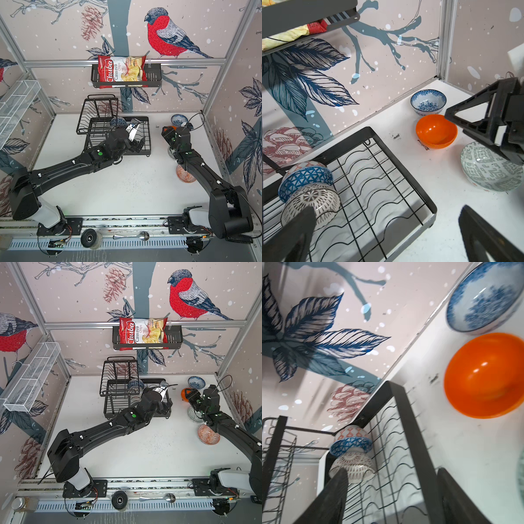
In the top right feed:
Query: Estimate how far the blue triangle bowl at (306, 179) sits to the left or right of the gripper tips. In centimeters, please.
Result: It comes to 17.7 cm left.
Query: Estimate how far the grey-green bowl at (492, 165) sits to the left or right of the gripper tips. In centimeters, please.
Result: It comes to 26.5 cm right.
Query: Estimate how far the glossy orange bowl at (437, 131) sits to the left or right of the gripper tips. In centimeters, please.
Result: It comes to 15.6 cm right.
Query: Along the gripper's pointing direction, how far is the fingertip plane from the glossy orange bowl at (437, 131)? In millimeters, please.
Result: 331 mm ahead.
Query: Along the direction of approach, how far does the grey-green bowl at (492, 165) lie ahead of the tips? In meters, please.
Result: Approximately 0.223 m.
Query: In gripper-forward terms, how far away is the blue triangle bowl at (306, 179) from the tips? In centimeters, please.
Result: 18.3 cm along the approach axis.
